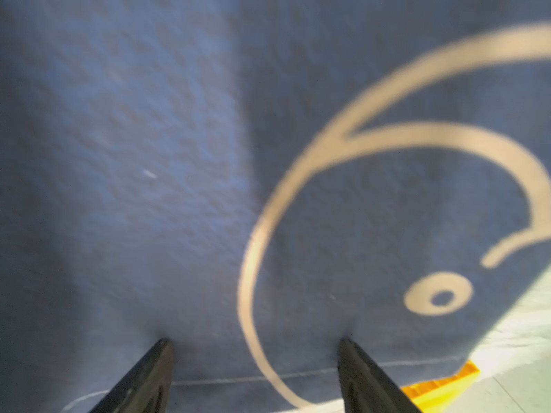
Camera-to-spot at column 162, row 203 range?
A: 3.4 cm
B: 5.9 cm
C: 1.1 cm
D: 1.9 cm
B
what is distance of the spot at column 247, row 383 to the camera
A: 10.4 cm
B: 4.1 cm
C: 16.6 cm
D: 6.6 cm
A
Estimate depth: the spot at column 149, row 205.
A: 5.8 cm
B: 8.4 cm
A
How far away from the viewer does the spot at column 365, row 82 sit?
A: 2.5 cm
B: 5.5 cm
B
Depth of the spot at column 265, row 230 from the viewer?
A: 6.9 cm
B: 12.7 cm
A
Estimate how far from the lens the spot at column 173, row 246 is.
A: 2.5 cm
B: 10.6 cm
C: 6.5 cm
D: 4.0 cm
C
